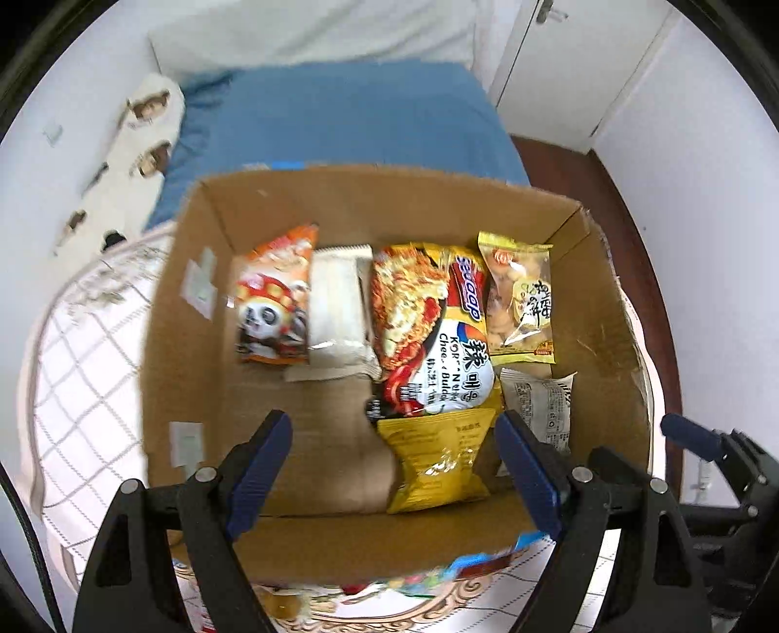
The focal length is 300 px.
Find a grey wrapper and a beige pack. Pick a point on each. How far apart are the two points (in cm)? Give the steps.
Grey wrapper: at (541, 404), depth ≈ 21.4 cm
Beige pack: at (336, 312), depth ≈ 21.3 cm
Difference in the image plane ≈ 17.7 cm
Depth difference = 21.4 - 21.3 = 0.1 cm
Straight-line distance = √(difference in the image plane² + depth difference²) = √(17.7² + 0.1²) = 17.7 cm
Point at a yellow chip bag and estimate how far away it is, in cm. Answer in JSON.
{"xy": [438, 463], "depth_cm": 18.6}
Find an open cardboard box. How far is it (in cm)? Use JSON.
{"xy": [205, 341], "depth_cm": 18.7}
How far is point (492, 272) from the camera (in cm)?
24.9
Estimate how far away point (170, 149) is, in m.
0.655
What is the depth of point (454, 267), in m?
0.249
